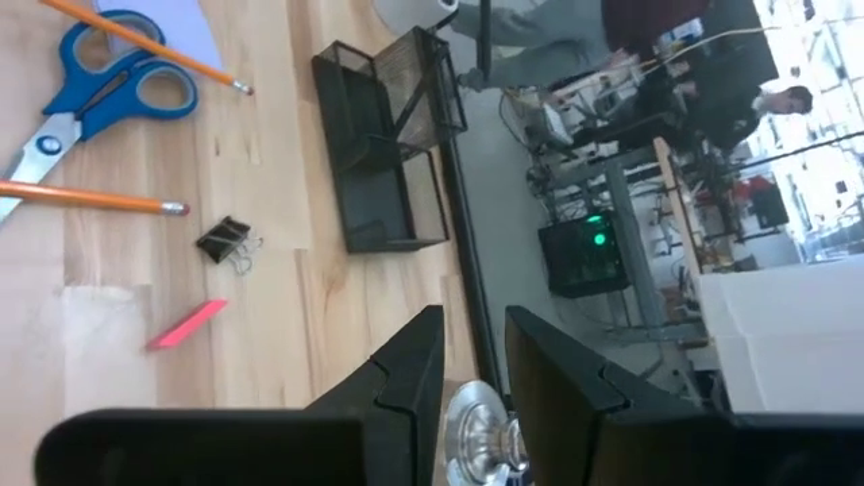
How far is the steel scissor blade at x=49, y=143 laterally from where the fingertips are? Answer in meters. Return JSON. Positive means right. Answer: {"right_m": -0.230}
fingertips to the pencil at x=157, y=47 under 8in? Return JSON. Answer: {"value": false}
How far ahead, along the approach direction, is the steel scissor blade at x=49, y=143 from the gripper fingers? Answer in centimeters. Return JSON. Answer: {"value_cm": 15.5}
